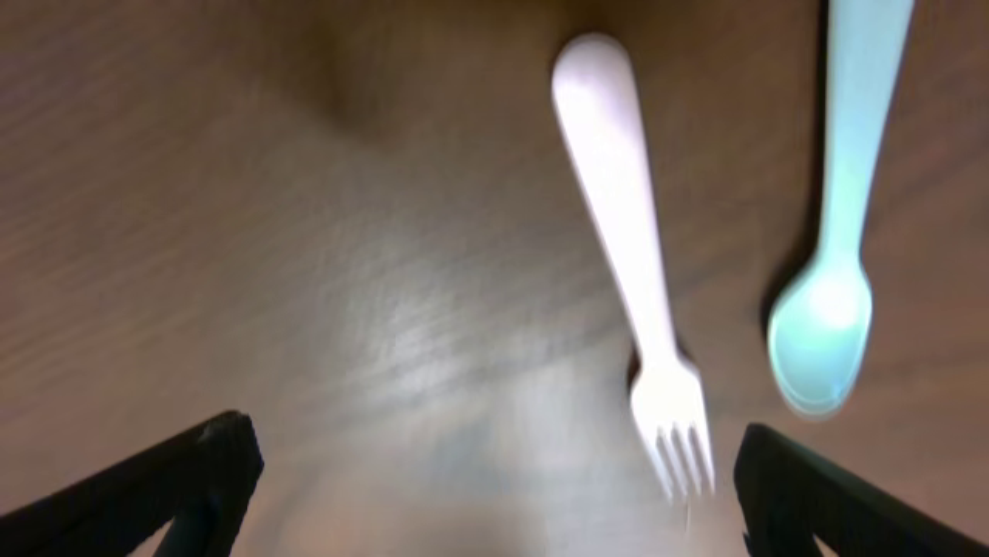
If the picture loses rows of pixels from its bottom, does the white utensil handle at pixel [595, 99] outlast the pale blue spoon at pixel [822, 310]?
yes
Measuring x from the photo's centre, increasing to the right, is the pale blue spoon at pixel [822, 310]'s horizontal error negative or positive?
positive
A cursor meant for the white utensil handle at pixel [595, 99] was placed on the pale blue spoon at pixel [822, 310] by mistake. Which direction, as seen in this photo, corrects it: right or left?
left
